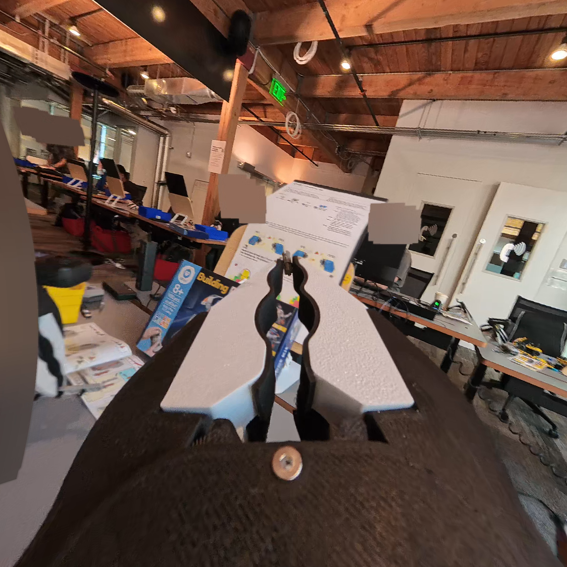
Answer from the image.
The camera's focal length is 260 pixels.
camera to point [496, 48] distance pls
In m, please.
2.734 metres
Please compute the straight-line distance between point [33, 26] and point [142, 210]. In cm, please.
529.4 centimetres
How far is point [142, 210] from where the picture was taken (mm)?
2958 millimetres
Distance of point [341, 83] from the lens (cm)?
397.8 centimetres
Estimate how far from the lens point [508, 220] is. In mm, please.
3495 millimetres
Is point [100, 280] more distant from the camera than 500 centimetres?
nope
